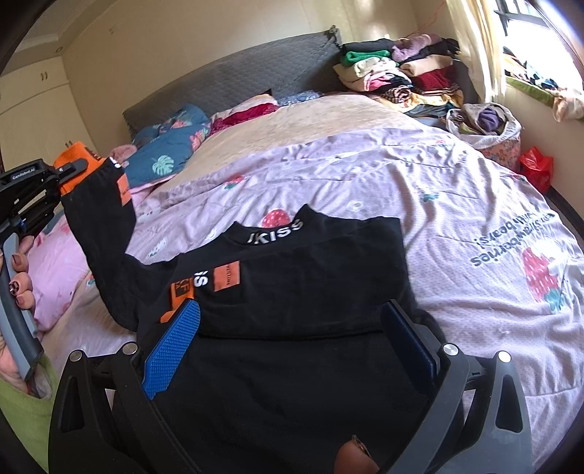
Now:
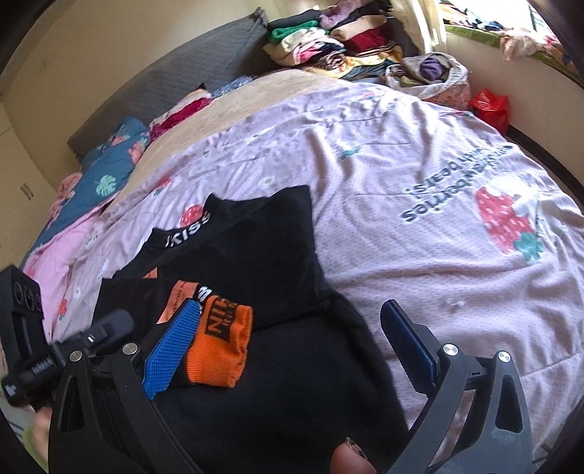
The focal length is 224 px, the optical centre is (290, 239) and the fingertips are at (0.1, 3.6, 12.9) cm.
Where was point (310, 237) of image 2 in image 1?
[405, 265]
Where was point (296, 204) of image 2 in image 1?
[392, 233]
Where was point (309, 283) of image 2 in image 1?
[405, 302]
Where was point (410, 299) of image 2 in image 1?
[475, 324]
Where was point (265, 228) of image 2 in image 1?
[363, 249]
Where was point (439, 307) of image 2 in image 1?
[493, 333]
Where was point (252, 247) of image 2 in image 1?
[351, 263]
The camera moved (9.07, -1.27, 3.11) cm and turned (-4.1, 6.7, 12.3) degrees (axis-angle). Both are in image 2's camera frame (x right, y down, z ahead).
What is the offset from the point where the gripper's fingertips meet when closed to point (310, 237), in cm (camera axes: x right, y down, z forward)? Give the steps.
Same point in image 1: (405, 265)
Lens distortion: too large to triangulate
Depth ≈ 22.8 cm
Right of the camera = (x - centre x) × depth / focal length = (310 - 290) × 22.8 / 224 = 2.0 cm
Down from the camera = (y - centre y) × depth / focal length = (237 - 239) × 22.8 / 224 = -0.2 cm
From the fingertips = (right, down, depth) - fingertips = (2.0, -0.2, 22.8) - (0.1, 3.6, 12.9) = (1.9, -3.8, 9.9) cm
Between the fingers? no
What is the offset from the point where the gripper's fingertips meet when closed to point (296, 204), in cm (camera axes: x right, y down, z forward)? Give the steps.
Same point in image 1: (392, 233)
Lens distortion: too large to triangulate
Depth ≈ 26.2 cm
Right of the camera = (x - centre x) × depth / focal length = (296 - 290) × 26.2 / 224 = 0.7 cm
Down from the camera = (y - centre y) × depth / focal length = (204 - 239) × 26.2 / 224 = -4.1 cm
From the fingertips = (right, down, depth) - fingertips = (0.7, -4.1, 26.2) - (0.1, 3.6, 12.9) = (0.6, -7.7, 13.3) cm
Between the fingers? no
